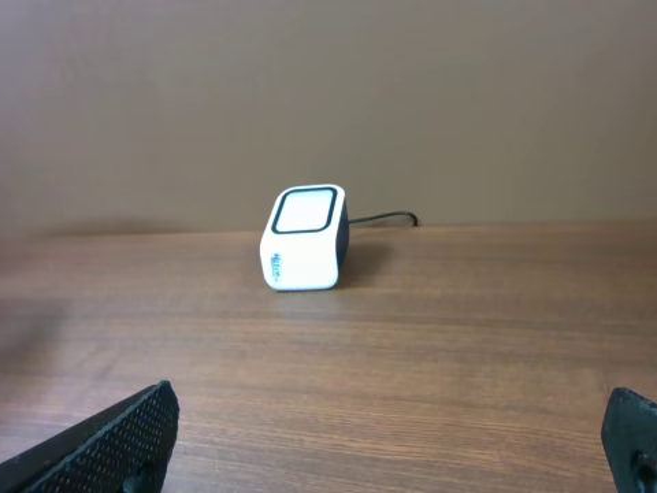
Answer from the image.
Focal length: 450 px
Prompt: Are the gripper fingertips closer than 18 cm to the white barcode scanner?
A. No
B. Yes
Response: A

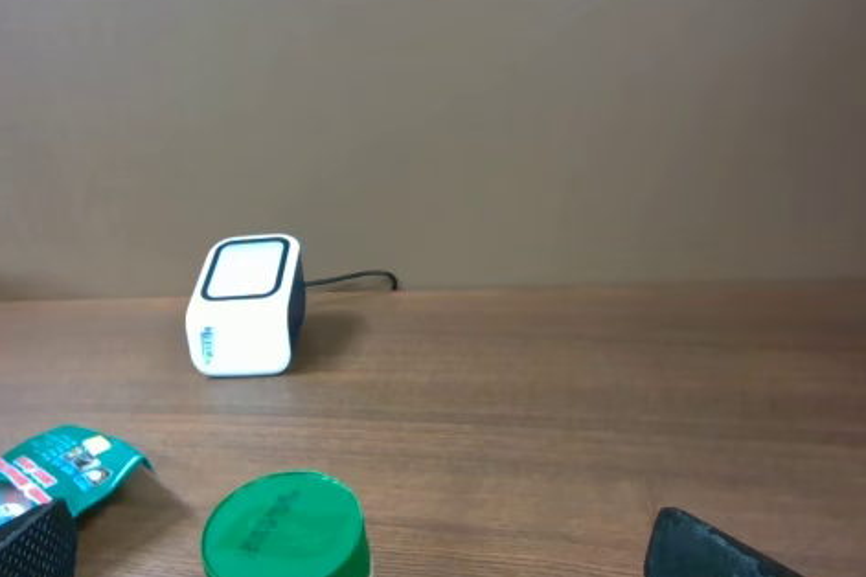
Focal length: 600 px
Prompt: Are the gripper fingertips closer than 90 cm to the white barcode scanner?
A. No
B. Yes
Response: B

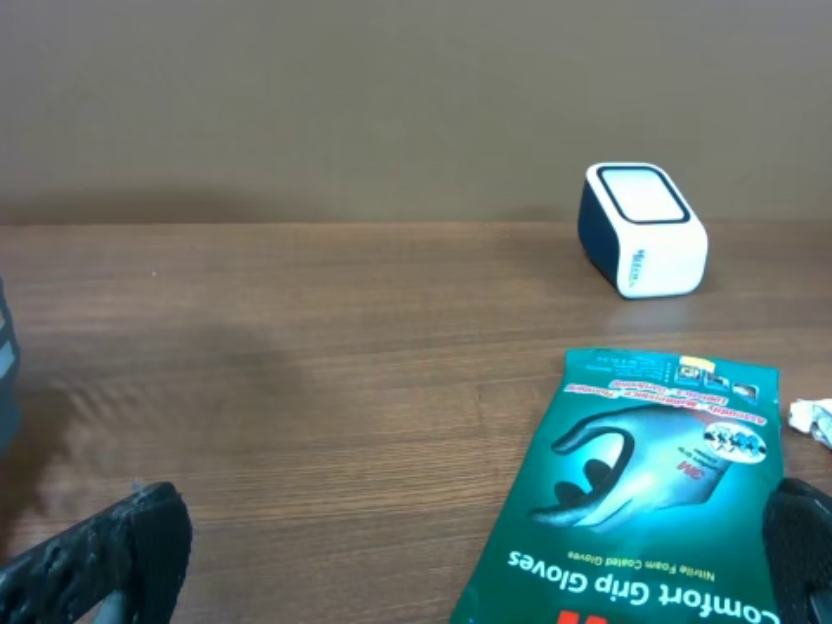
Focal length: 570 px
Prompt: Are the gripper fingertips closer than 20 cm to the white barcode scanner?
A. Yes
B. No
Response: B

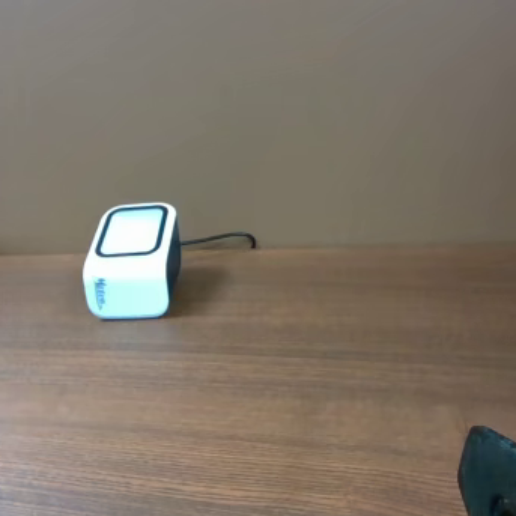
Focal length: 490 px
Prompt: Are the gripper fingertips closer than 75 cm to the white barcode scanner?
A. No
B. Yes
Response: B

